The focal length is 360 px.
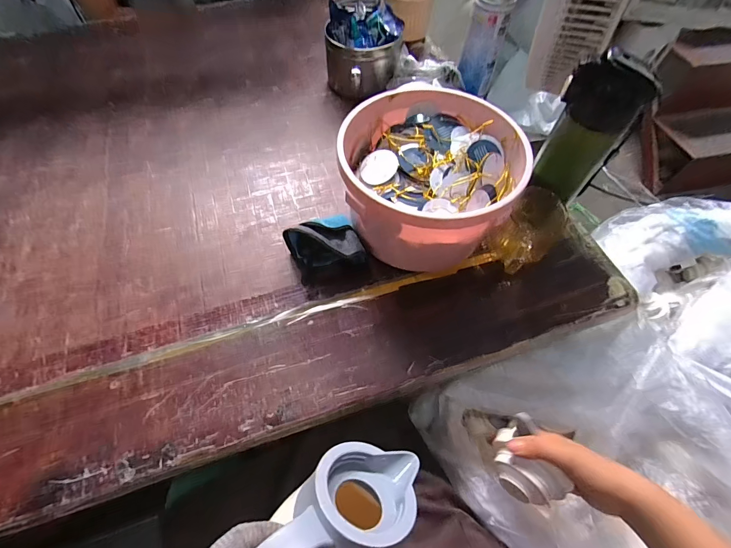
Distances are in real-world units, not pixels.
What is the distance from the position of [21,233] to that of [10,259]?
0.149 ft

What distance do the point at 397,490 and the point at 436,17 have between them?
1115 millimetres

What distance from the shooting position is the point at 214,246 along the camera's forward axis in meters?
0.501

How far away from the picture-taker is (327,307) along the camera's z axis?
458mm

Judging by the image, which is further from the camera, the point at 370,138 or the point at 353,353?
the point at 370,138

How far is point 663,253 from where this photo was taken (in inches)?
35.76

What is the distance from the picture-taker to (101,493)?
0.352m

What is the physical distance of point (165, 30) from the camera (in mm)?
772

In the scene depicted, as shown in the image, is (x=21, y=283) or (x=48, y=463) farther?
(x=21, y=283)

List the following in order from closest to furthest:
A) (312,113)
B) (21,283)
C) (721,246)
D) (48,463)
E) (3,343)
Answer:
(48,463) < (3,343) < (21,283) < (312,113) < (721,246)

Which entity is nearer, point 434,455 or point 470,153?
point 470,153

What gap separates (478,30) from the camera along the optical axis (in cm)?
59.6

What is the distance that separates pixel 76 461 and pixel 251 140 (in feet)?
1.639

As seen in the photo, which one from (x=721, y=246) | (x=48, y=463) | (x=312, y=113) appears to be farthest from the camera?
(x=721, y=246)

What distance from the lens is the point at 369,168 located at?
17.86 inches

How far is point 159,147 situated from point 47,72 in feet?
1.145

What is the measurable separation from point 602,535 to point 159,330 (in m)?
0.606

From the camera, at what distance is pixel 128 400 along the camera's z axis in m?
0.392

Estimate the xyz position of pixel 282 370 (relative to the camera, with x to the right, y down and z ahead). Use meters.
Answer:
(-0.097, 0.112, 0.415)

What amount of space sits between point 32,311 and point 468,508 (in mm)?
604

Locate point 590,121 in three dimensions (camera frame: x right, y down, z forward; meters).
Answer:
(0.238, -0.161, 0.379)

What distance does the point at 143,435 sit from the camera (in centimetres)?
37.6

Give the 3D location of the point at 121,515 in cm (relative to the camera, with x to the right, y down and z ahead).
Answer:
(-61.4, 60.7, 90.0)
